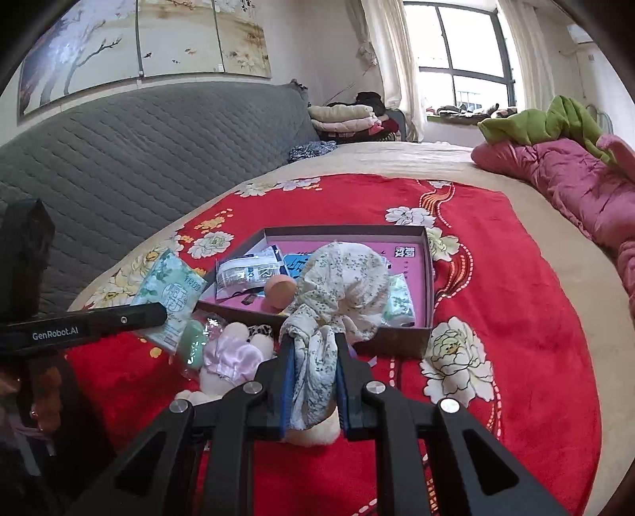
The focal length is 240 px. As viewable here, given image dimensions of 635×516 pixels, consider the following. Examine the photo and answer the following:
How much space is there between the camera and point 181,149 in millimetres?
727

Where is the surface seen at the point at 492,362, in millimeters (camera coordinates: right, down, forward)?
(174, 84, 183)

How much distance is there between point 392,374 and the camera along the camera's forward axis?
196mm

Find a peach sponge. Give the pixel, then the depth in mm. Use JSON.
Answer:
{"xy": [280, 292], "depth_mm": 277}

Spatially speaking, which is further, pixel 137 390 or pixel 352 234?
pixel 352 234

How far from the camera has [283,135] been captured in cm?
131.1

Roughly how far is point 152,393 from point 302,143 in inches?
66.04

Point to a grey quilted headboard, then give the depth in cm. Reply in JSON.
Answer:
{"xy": [139, 159], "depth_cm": 57.6}

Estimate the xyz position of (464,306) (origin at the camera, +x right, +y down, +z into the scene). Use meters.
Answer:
(0.176, 0.034, 0.248)

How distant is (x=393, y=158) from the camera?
3.357 feet

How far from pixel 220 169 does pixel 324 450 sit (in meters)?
1.048

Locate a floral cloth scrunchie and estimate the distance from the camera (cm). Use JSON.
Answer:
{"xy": [337, 286], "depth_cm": 12.9}

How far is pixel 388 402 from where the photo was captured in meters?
0.067

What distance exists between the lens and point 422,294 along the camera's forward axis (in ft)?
0.883

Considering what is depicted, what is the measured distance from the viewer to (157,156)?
25.15 inches

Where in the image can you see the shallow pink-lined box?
(427, 286)

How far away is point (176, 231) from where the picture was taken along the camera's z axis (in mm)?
573

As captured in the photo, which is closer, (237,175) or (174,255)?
(174,255)

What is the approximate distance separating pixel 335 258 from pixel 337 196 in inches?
19.69

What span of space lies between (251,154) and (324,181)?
0.605 m

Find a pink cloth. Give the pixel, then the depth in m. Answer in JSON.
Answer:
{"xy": [232, 353], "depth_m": 0.187}

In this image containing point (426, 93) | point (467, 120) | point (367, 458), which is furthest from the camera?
point (426, 93)
